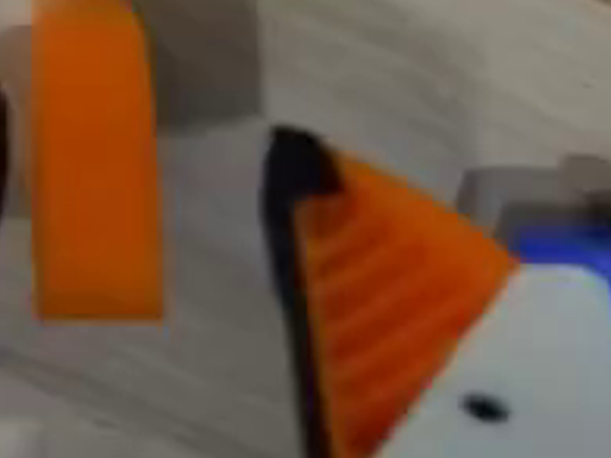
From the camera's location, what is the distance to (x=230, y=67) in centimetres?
25.2

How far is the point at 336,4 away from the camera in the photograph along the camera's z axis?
10.00 inches

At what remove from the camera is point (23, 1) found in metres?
0.236

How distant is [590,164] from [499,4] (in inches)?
1.77

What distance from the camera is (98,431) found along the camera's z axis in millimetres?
272

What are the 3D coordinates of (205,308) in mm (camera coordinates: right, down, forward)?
(-23, 18, 269)

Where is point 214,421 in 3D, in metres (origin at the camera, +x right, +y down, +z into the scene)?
(-0.022, 0.045, 0.279)

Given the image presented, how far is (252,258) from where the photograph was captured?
26.8cm

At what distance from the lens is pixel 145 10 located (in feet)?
0.798

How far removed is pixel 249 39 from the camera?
251 millimetres

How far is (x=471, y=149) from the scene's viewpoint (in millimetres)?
273

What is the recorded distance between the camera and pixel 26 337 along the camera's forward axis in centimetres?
26.0

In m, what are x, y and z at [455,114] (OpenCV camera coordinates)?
(0.034, -0.026, 0.269)
